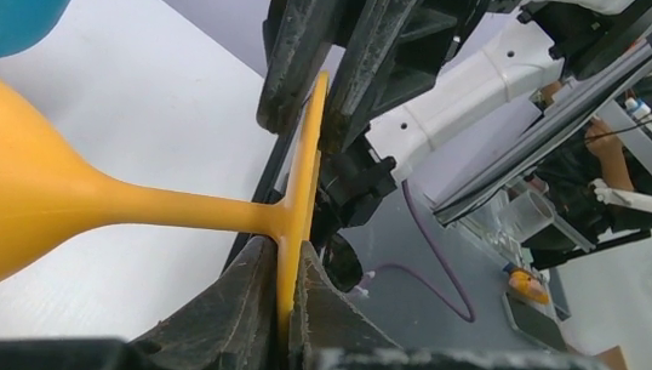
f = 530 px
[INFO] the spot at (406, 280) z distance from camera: 711 mm
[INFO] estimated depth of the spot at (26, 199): 120 mm
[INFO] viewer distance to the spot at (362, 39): 137 mm
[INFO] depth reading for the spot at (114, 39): 620 mm
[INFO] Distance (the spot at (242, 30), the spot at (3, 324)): 569 mm
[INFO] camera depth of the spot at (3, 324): 346 mm
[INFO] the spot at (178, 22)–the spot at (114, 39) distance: 139 mm
